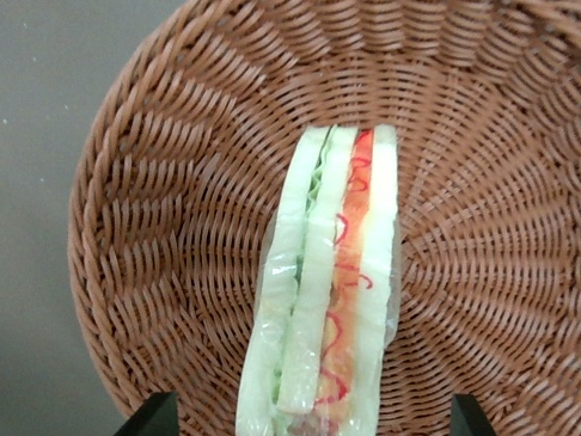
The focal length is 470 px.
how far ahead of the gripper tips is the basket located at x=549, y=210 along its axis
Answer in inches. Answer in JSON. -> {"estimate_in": 3.9}
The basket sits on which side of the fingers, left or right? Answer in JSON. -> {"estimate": "right"}
